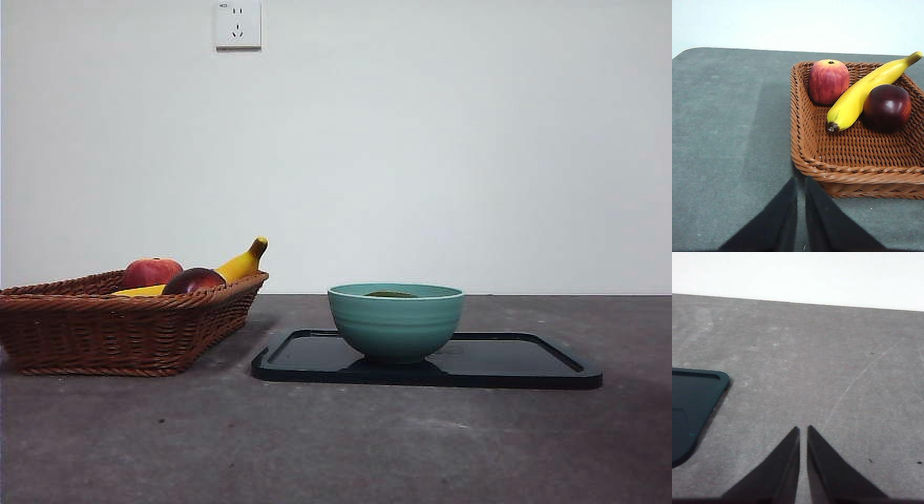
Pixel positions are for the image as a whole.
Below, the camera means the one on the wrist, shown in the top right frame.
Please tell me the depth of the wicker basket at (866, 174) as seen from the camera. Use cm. Around 20.6 centimeters
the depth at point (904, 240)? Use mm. Around 221 millimeters
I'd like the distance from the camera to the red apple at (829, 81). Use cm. Around 37.0 centimeters
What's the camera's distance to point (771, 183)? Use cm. Around 27.0 centimeters
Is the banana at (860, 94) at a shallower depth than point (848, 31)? Yep
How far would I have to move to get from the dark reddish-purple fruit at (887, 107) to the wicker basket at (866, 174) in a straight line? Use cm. Around 14.2 centimeters
